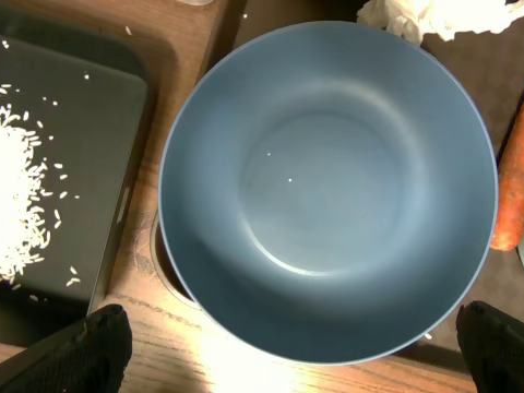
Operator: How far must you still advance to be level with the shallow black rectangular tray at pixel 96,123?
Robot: 16.5 cm
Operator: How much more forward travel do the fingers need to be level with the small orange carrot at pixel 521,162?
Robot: 16.0 cm
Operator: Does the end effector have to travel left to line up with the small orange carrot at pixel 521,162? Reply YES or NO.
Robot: NO
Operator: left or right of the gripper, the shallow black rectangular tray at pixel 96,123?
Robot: left
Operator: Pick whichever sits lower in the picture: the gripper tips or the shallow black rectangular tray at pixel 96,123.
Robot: the gripper tips
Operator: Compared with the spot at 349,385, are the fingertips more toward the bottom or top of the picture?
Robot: top
